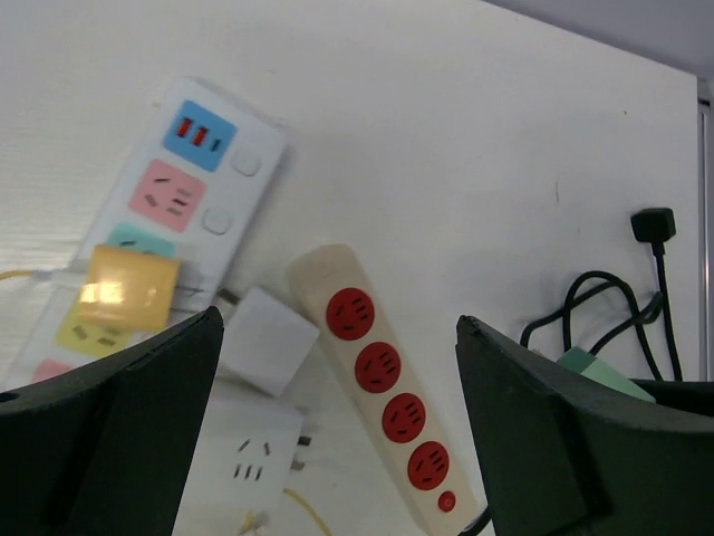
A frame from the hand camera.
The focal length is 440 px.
> Tell me the distance from the viewpoint to pixel x=96, y=516.
8.1 centimetres.
> How far does pixel x=206, y=105 lie from the point of view of this shot?
26.8 centimetres.
> Can you tell how far pixel x=216, y=288 is from the camera?
27.0 centimetres.
> What depth would a depth sensor at the camera report for pixel x=447, y=280?
37.6 centimetres.
> Depth of pixel x=654, y=337 from the viewer?
48.8 centimetres.
> Compute the norm of the vector from pixel x=447, y=280 to pixel x=697, y=228.
38.0 centimetres.
> Could you estimate how far pixel x=697, y=228 is from the camera?
53.1 centimetres.
> What is the depth value of pixel x=52, y=239?
25.9 centimetres.
